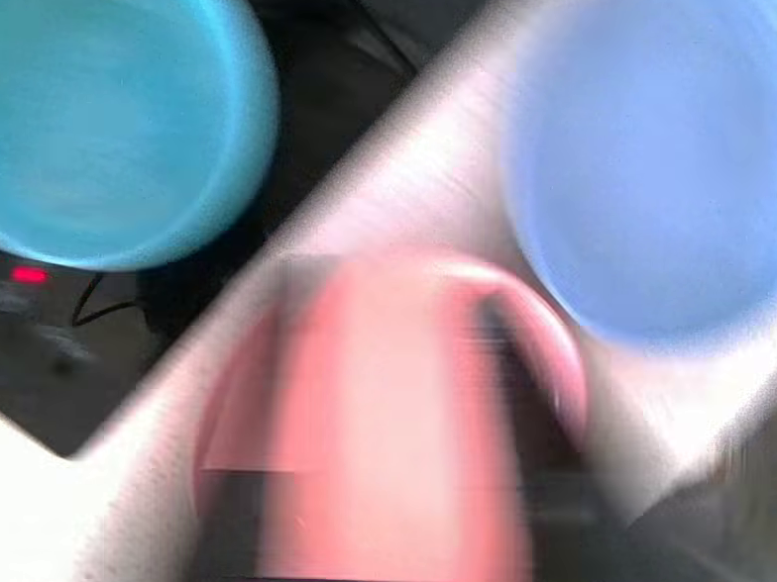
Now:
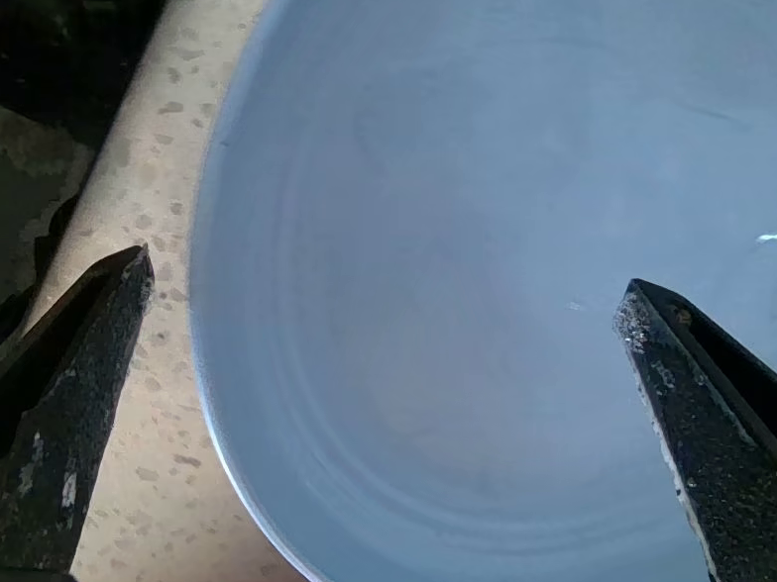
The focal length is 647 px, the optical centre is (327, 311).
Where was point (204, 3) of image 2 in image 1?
out of view
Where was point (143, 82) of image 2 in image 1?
[488, 2]
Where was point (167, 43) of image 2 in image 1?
out of view
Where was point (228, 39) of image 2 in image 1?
out of view
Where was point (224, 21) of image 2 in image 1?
out of view
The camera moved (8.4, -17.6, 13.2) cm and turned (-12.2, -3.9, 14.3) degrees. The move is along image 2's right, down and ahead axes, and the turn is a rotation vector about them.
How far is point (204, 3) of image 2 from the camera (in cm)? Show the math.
In image 1: out of view, so can't triangulate
Estimated depth ≈ 12.3 cm
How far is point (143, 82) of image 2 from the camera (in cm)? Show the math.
In image 1: (488, 2)
Lens distortion: small
Corrected for the turn = (488, 2) rotated by (12.2, 3.9, -14.3) degrees = (448, -240)
Shift in y = -240 - 82 = -322 px
Pixels from centre = -240 - 311 = -551 px
Depth = (focal length * move down - pixels from centre * move ahead) / shift = (647 * (-17.6) - (-551) * 13.2) / (-322) = (-11387.2 - (-7273.2)) / (-322) = -4114 / (-322) = 12.8 cm
